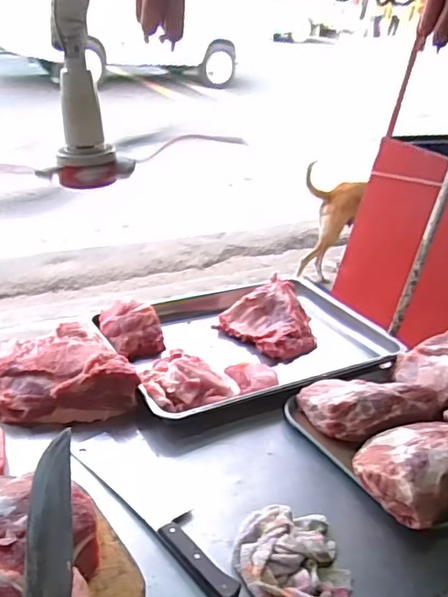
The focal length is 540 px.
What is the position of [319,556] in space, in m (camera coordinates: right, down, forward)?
(0.127, 0.345, 0.680)

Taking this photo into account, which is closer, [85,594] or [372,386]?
[85,594]

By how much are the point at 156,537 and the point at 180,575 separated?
64 mm

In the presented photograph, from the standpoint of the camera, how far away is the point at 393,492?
29.23 inches

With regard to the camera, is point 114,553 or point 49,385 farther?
point 49,385

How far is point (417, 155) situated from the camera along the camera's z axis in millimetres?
1958

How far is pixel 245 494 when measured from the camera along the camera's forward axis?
798mm

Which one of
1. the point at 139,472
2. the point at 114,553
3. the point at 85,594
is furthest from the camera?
the point at 139,472

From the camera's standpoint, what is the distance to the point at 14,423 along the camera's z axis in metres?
0.849

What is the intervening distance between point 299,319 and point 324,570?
0.641 m

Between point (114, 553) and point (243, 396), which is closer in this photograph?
point (114, 553)

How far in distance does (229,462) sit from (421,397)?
1.174 ft

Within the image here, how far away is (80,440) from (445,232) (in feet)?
4.632

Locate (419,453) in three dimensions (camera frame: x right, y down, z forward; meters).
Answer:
(0.280, 0.231, 0.784)

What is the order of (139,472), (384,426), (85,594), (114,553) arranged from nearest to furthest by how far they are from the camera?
(85,594) < (114,553) < (139,472) < (384,426)

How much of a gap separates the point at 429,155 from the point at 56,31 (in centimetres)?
149.9

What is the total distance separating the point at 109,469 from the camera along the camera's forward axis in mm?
793

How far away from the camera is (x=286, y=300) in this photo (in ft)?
4.115

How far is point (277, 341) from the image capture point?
44.66 inches

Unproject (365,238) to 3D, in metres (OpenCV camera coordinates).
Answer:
(0.513, -0.192, 2.159)

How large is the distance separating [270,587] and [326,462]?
286 mm

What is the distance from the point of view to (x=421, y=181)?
194.9 centimetres

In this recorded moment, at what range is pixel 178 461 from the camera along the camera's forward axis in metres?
0.854
